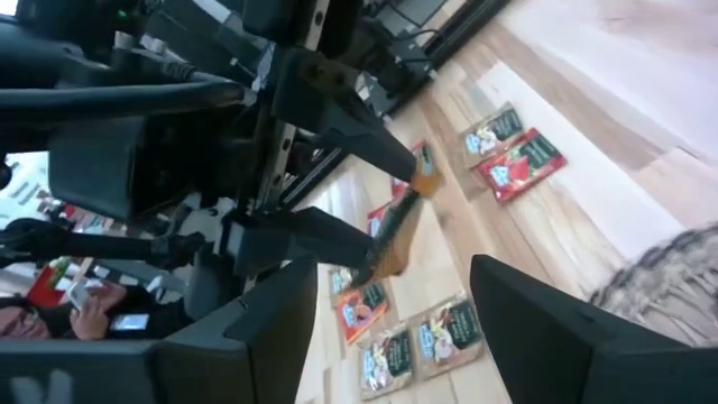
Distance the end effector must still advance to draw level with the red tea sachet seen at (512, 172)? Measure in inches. 11.1 inches
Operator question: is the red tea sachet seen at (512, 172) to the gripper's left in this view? no
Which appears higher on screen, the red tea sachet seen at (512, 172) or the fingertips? the red tea sachet seen at (512, 172)
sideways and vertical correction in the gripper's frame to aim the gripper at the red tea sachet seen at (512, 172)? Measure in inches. right: 6.0 inches, down: 2.0 inches
